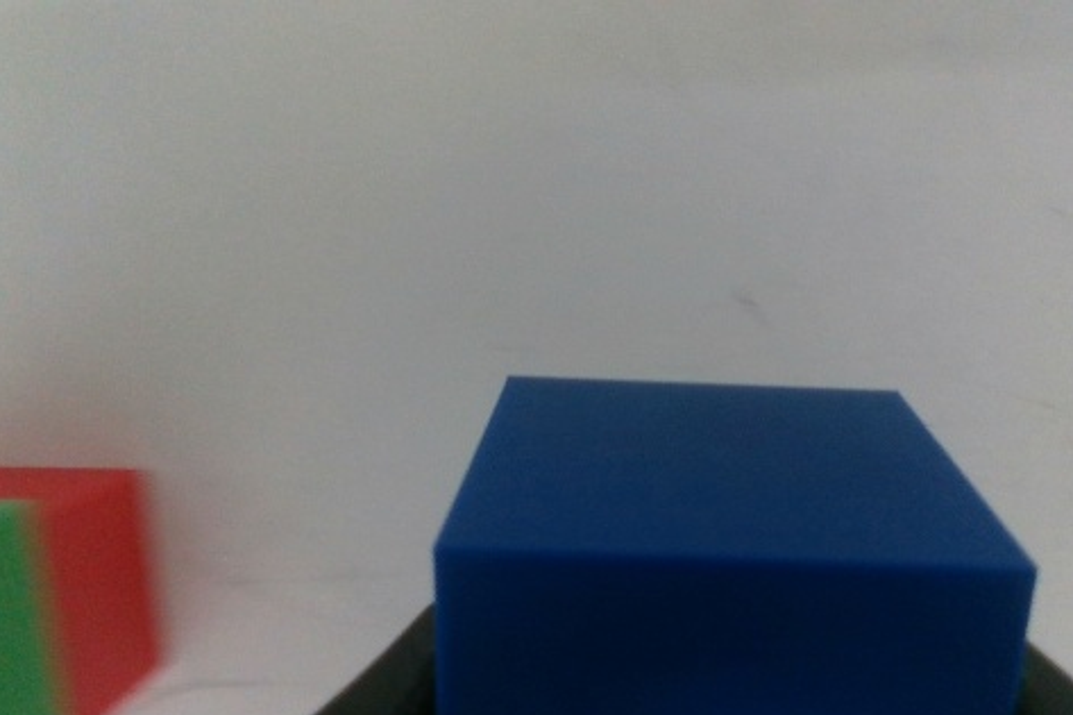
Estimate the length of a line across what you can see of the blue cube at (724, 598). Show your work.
Actual size ≈ 5.4 cm
Edge pixels: (438, 598), (1031, 598)
Apparent size = 1031 − 438 = 593 px
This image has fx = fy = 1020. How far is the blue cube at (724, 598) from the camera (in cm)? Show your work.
Distance = focal length × actual size / apparent size = 1020 × 5.4 / 593 = 9.3 cm
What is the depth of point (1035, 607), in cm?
25.9
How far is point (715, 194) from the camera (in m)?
0.241
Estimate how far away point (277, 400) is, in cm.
25.4
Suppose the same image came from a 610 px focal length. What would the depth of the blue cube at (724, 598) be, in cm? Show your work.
Distance = focal length × actual size / apparent size = 610 × 5.4 / 593 = 5.6 cm
